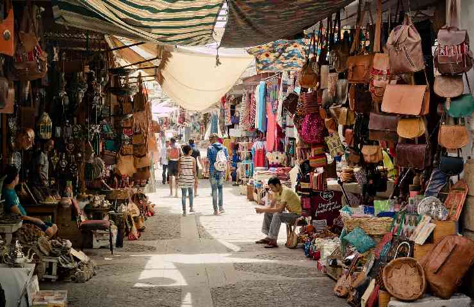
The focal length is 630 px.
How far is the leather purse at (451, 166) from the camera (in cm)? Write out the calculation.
Edges: (438, 165), (464, 165)
Real size ≈ 22.2 cm
Size in pixels = 464 - 438 = 26 px
Depth = focal length · real size / size in pixels = 630 · 22.2 / 26 = 537.9 cm
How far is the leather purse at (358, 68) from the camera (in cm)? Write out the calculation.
Edges: (360, 54), (360, 83)
Real size ≈ 30.3 cm
Size in pixels = 83 - 54 = 29 px
Depth = focal length · real size / size in pixels = 630 · 30.3 / 29 = 658.2 cm
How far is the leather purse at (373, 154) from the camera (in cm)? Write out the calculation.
Edges: (362, 154), (382, 154)
Real size ≈ 24.1 cm
Size in pixels = 382 - 362 = 20 px
Depth = focal length · real size / size in pixels = 630 · 24.1 / 20 = 759.1 cm
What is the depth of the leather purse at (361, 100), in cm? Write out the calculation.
Edges: (359, 84), (359, 113)
Real size ≈ 32.7 cm
Size in pixels = 113 - 84 = 29 px
Depth = focal length · real size / size in pixels = 630 · 32.7 / 29 = 710.4 cm
